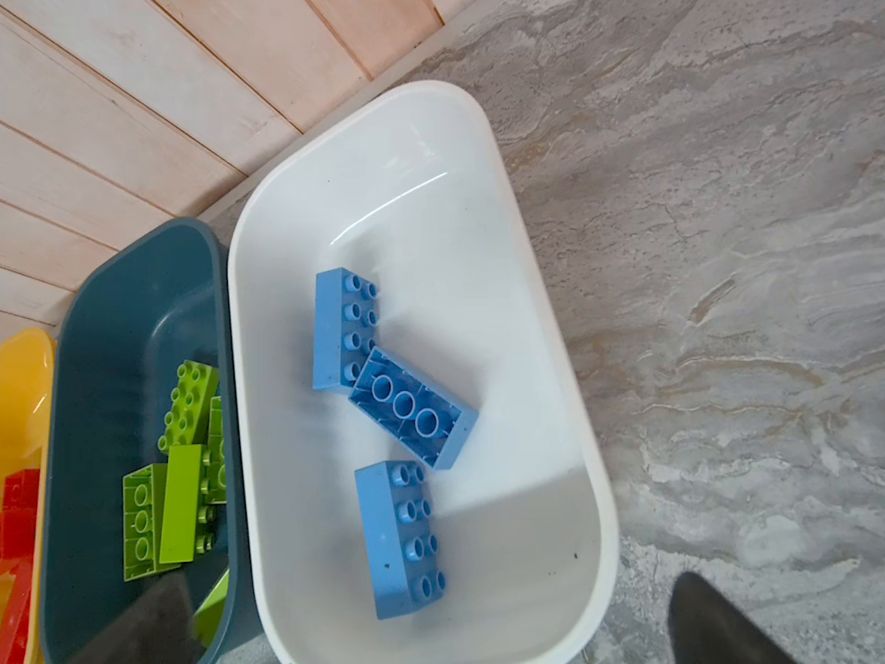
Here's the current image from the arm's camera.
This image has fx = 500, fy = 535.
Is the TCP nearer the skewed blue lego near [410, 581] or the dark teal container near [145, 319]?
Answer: the skewed blue lego
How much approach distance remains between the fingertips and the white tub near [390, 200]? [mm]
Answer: 250 mm
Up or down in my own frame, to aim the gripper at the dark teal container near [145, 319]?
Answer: down
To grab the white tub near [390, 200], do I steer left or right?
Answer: left
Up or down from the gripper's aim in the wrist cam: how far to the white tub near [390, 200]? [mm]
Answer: 9 mm up
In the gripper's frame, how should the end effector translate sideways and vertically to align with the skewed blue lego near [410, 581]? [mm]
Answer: 12 mm left / 116 mm down
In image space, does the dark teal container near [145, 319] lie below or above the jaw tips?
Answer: above
